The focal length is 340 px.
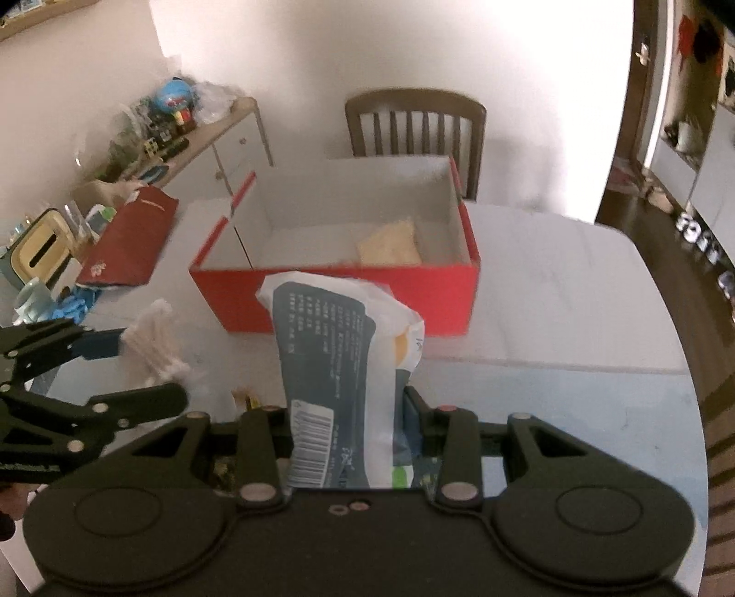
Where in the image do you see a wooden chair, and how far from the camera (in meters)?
[417, 100], 0.897 meters

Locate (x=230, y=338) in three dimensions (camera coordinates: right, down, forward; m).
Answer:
(-0.155, 0.029, 0.386)

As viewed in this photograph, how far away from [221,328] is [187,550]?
0.39 meters

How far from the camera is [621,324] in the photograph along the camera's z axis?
12.81 inches

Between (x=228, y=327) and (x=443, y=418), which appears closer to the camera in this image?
(x=443, y=418)

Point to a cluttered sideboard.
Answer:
(184, 138)

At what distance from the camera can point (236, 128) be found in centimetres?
93.7

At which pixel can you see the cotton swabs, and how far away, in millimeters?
[156, 340], 171 millimeters

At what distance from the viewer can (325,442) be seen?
104 mm

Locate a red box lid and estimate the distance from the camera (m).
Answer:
[132,238], 0.501 m

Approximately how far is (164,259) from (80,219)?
251 mm

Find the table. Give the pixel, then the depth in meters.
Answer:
(574, 284), 0.373 meters

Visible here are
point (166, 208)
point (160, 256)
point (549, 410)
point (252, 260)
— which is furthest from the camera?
point (166, 208)

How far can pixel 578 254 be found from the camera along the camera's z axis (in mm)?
405

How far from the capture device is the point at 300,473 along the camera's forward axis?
9.8cm

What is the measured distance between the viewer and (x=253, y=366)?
35.7cm

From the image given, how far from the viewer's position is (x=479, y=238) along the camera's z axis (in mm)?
442

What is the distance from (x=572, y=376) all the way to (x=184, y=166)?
928 millimetres

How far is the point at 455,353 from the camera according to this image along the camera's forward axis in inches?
13.31

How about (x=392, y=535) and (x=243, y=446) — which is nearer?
(x=392, y=535)

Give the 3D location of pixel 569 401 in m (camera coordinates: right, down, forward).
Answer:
(0.205, 0.086, 0.283)

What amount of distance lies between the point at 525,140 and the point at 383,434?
1.16 meters
